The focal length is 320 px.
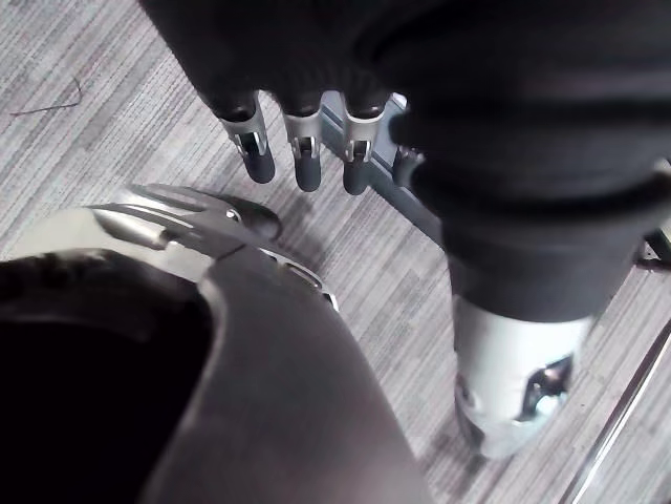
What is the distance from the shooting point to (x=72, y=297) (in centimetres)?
10.4

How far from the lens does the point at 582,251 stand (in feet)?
0.21

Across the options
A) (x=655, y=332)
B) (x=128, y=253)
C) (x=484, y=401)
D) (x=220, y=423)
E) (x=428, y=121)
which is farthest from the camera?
(x=655, y=332)

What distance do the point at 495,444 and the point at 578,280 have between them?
93 millimetres

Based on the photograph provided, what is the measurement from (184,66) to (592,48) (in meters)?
0.10

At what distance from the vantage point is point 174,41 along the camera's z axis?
0.264ft

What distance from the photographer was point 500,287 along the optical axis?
0.08 meters

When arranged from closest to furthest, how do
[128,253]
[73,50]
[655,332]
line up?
1. [128,253]
2. [73,50]
3. [655,332]

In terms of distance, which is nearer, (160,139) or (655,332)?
(160,139)

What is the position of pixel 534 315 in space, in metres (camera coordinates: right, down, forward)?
(0.048, 0.014, 0.081)

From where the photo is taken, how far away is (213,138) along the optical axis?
54.9 cm

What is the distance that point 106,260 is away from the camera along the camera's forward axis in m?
0.13

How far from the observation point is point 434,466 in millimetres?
741

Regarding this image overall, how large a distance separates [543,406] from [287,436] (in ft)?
0.29

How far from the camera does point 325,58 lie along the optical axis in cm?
7.3

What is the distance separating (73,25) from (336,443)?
70.2 centimetres

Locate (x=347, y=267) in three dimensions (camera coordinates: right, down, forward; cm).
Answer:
(0.5, 1.1, 63.3)

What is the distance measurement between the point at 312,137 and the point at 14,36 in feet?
2.08

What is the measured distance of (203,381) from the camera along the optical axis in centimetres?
9.2

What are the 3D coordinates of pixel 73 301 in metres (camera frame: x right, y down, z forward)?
(-0.088, 0.013, 0.103)

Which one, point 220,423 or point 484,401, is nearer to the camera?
point 220,423

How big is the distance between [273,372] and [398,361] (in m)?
0.62

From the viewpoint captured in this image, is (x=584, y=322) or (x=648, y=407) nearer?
(x=584, y=322)
